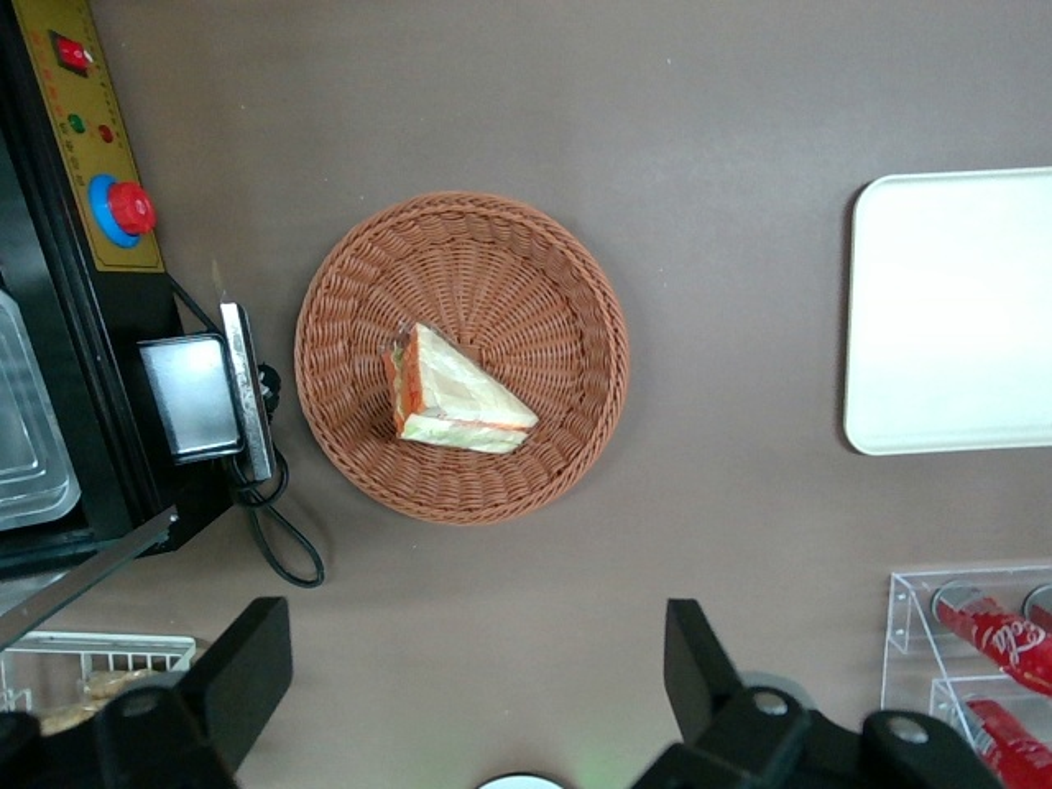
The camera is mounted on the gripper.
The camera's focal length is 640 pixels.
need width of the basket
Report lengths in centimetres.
roughly 28.8cm
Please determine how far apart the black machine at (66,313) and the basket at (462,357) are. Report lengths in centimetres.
roughly 29.7cm
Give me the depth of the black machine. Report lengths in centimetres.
roughly 46.2cm
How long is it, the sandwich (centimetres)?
roughly 13.7cm
